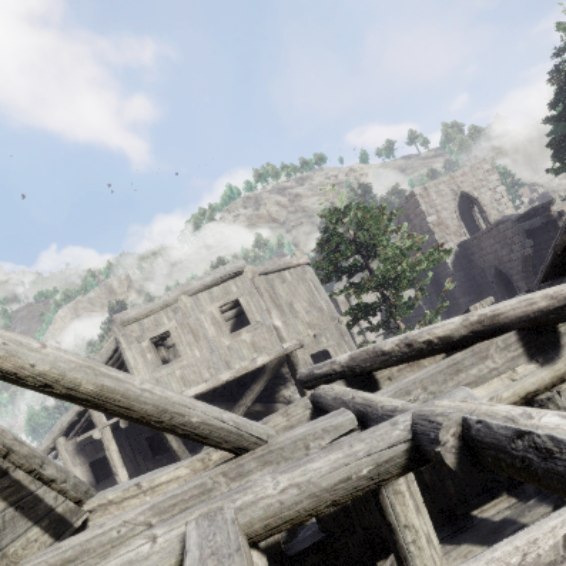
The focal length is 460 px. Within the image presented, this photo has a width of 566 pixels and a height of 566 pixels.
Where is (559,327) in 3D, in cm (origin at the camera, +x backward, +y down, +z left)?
(-582, 58, -347)

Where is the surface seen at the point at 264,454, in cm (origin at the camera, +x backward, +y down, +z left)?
(-494, 193, 21)

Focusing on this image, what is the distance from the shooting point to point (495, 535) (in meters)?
6.74

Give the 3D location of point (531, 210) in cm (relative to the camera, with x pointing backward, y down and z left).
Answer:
(-2819, -416, -1472)

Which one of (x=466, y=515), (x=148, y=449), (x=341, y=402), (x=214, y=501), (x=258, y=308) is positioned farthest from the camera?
(x=148, y=449)

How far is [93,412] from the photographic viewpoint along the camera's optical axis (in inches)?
598

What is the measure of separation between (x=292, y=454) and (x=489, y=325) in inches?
120

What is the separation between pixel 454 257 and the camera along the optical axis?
3082 cm

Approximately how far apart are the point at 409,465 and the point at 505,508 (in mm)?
5302

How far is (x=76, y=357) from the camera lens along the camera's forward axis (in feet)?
14.4

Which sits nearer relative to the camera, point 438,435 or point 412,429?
point 438,435

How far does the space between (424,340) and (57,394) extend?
484 centimetres

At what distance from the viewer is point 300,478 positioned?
3.48 m

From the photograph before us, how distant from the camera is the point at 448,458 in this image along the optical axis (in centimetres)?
311

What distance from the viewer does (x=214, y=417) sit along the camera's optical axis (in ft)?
16.3

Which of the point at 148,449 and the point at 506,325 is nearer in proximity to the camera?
the point at 506,325

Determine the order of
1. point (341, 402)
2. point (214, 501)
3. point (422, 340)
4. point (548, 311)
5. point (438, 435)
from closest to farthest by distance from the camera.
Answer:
point (438, 435), point (214, 501), point (548, 311), point (341, 402), point (422, 340)

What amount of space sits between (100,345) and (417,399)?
78874 mm

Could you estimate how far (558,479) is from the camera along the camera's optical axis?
225cm

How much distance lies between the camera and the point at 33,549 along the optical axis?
5.04 meters

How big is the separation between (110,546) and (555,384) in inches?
220

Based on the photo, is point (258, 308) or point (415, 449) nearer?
point (415, 449)

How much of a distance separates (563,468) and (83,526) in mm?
7073
